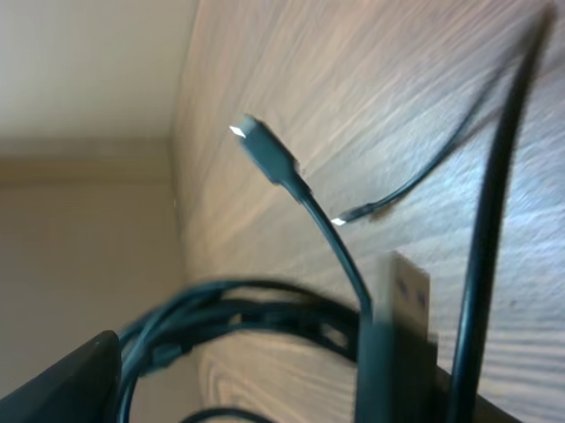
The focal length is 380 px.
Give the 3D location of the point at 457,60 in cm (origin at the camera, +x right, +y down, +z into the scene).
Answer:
(8.2, -7.1, 18.6)

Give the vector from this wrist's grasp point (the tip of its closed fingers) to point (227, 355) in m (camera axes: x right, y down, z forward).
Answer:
(-0.081, 0.200, 0.521)

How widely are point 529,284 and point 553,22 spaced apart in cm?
10.1

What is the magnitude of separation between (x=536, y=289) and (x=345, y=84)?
169mm

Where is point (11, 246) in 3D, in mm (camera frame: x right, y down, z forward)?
(-627, 80, 825)

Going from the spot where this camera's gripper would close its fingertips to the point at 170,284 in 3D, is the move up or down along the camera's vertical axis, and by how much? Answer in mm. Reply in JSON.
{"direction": "down", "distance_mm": 143}

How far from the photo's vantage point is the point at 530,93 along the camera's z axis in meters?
0.157

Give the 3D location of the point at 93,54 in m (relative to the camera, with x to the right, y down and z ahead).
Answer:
(-0.343, -0.286, 0.661)

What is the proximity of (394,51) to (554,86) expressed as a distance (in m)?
0.092

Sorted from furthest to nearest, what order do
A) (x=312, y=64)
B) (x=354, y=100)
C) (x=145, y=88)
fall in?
(x=145, y=88) > (x=312, y=64) > (x=354, y=100)

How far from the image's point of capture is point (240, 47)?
444mm

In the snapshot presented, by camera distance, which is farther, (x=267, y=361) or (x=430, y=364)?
(x=267, y=361)

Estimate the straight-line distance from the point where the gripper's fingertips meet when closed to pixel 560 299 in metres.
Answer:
0.129

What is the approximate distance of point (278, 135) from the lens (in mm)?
370

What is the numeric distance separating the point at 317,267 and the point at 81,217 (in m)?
0.764

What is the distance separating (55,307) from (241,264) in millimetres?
576

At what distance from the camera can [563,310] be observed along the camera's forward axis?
154 millimetres

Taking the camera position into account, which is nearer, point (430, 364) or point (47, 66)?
point (430, 364)

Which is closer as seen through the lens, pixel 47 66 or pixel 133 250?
pixel 47 66

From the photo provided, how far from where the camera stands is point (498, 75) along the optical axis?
0.552ft

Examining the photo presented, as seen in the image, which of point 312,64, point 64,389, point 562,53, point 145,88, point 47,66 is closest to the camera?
point 64,389

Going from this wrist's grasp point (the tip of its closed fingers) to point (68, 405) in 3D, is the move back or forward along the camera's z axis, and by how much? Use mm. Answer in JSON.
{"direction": "back", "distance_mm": 30}

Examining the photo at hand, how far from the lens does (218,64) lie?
52.8 cm

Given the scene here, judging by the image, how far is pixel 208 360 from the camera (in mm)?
756

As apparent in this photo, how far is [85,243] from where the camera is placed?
0.874 meters

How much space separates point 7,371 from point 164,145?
0.632 m

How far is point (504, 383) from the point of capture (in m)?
0.178
